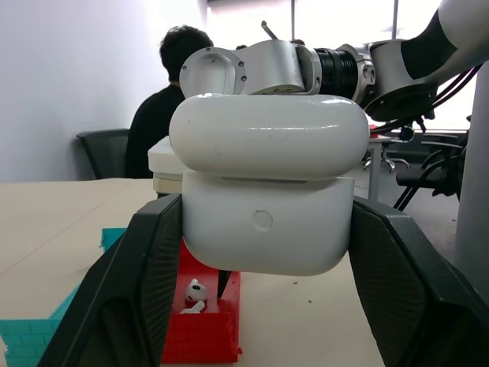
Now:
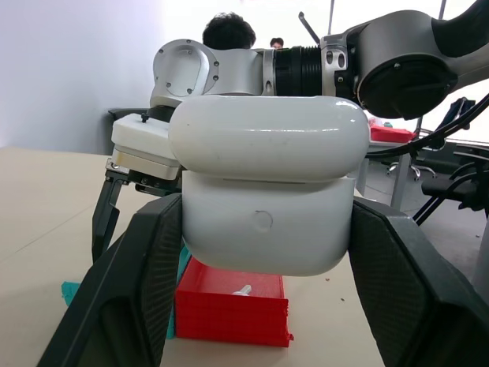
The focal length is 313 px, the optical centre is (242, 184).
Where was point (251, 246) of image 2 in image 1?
moved
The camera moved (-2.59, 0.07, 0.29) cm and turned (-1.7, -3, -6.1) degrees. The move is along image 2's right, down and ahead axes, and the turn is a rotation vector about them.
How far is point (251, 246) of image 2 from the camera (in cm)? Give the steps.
Same point in image 1: it moved, so can't triangulate
Depth by eye ≈ 8.8 cm
